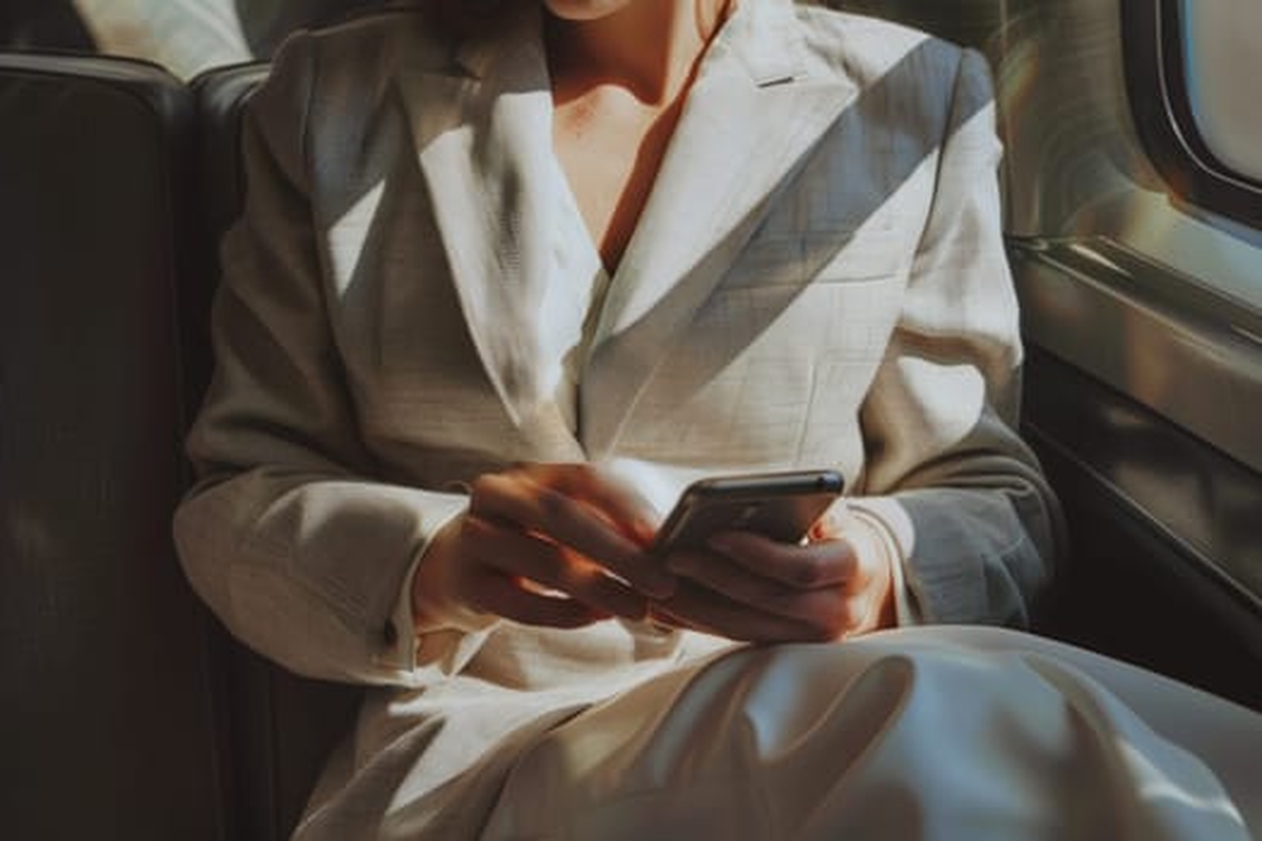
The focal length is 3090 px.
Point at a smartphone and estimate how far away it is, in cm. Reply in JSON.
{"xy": [748, 508], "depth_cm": 185.0}
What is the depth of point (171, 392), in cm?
233.8
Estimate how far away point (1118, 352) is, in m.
2.399
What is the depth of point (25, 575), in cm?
233.3
